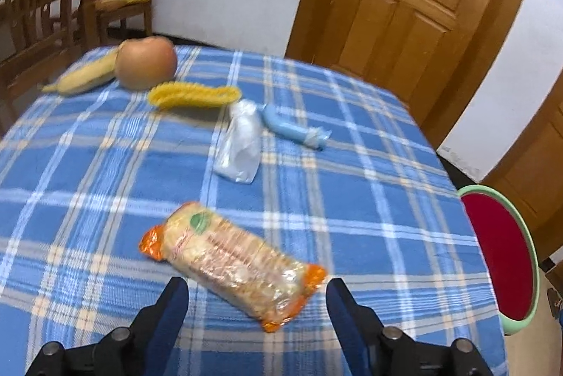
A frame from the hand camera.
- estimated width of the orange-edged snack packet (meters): 0.040
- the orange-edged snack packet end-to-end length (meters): 0.094
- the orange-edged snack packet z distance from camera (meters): 0.141
